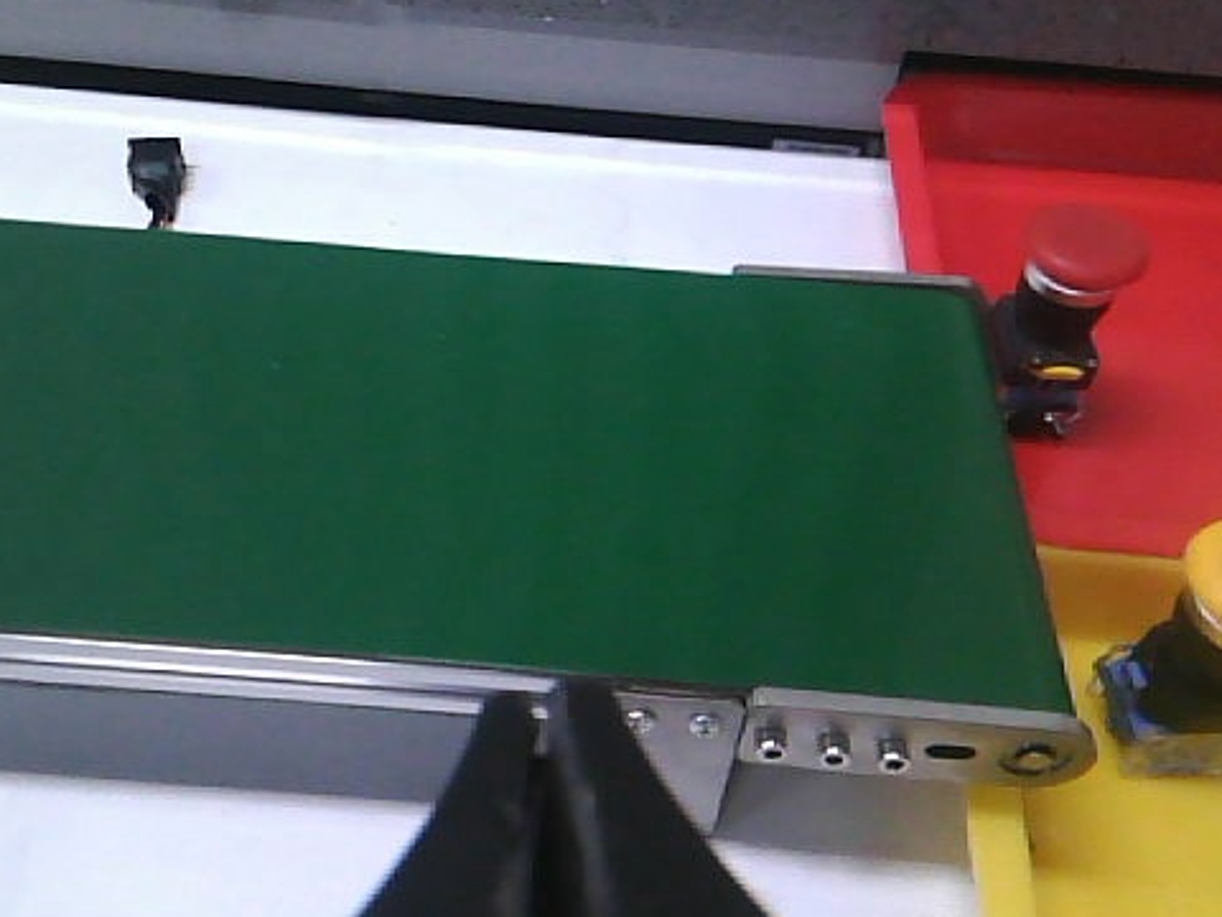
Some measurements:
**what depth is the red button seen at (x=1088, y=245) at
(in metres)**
0.393 m

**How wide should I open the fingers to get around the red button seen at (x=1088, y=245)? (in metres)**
0.035 m

